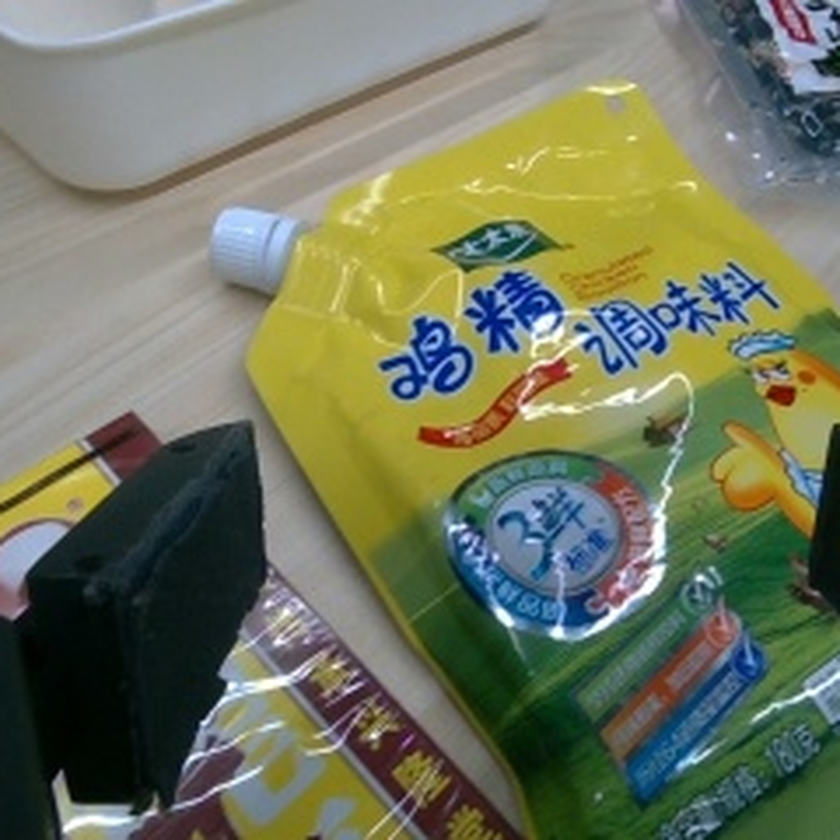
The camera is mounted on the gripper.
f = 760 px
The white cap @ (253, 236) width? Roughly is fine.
2 centimeters
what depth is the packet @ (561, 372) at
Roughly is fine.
17 centimeters
